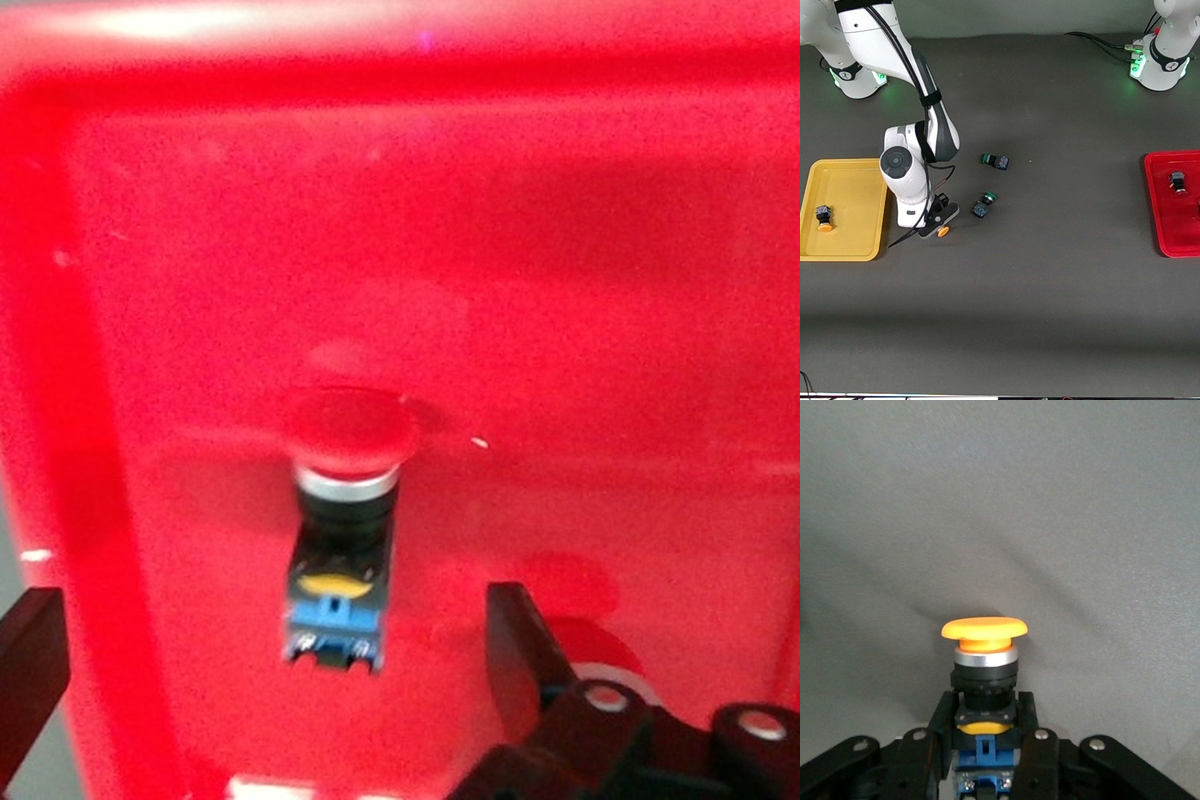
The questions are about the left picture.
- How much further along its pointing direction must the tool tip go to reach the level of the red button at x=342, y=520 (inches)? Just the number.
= 1.2
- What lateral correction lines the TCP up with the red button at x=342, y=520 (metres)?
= right: 0.015
